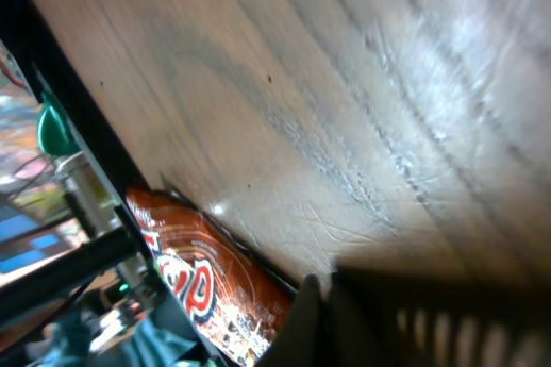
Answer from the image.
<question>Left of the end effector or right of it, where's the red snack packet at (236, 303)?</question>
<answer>left</answer>
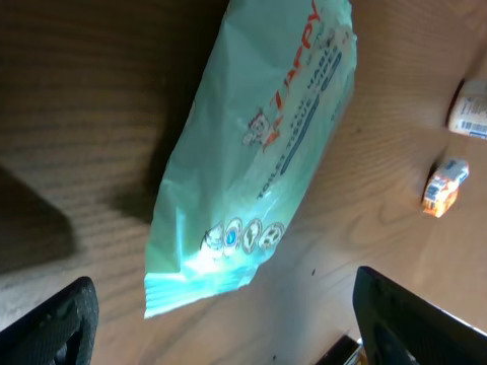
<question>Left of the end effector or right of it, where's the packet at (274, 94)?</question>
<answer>right</answer>
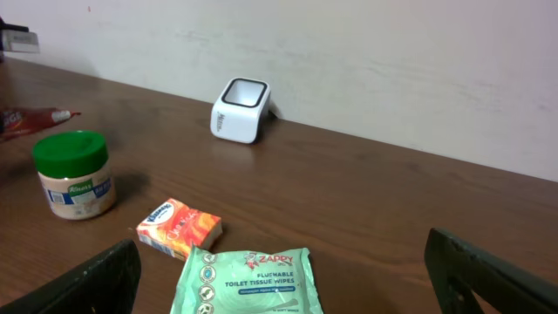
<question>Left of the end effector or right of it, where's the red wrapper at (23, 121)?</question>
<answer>left</answer>
